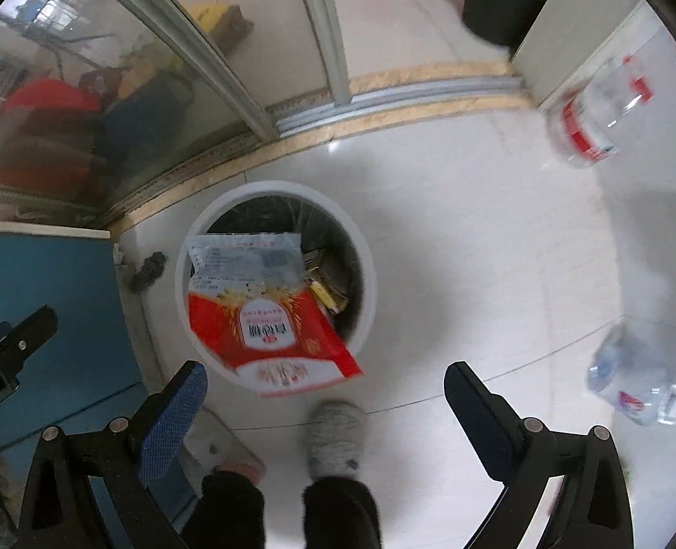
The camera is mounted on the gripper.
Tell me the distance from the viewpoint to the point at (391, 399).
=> 54.2 cm
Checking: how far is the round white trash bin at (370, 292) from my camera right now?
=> 28.8 cm
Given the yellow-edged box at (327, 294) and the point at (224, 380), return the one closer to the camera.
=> the yellow-edged box at (327, 294)
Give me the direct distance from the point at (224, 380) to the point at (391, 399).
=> 36.7 cm
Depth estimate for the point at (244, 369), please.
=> 24.9 cm
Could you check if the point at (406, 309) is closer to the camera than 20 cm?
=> nope
